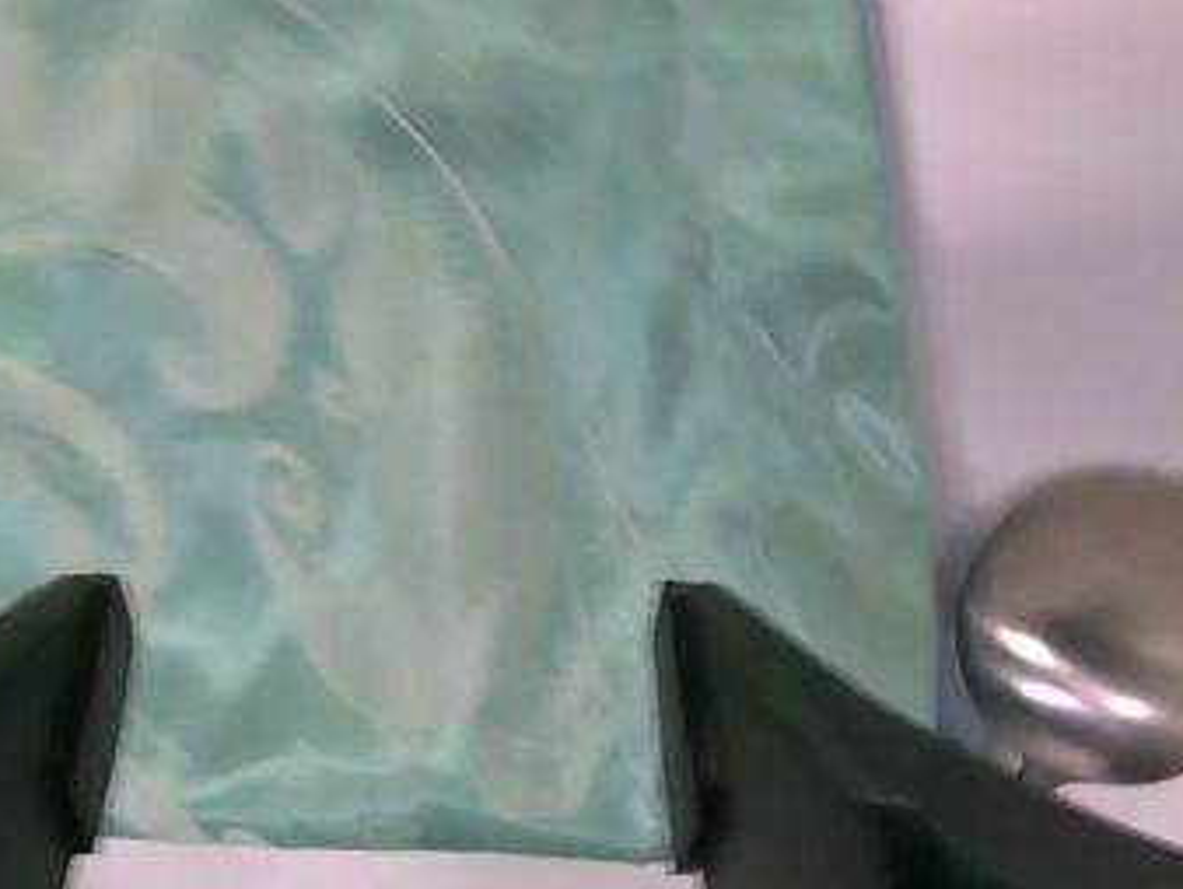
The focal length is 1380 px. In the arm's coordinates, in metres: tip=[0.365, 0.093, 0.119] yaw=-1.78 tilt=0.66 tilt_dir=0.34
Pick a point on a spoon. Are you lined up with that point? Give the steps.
Spoon: at (1121, 610)
Going straight down, the gripper lands at: (641, 363)
Offset right in the image ≈ 0.083 m
Offset up in the image ≈ -0.035 m
Image right, in the arm's axes = (cos(yaw), sin(yaw)) = (cos(-1.78), sin(-1.78)) = (-0.208, -0.978)
Image up, in the arm's axes = (-sin(yaw), cos(yaw)) = (0.978, -0.208)
Move = offset right × image right + offset up × image up = 0.083 × (-0.208, -0.978) + (-0.035) × (0.978, -0.208) = (-0.051, -0.074) m
Target = tip + move = (0.365, 0.093) + (-0.051, -0.074) = (0.314, 0.019) m
Length of the move = √((-0.051)² + (-0.074)²) = 0.090 m
Lined up (within 0.02 m)? 0.090 ≥ 0.02, so no
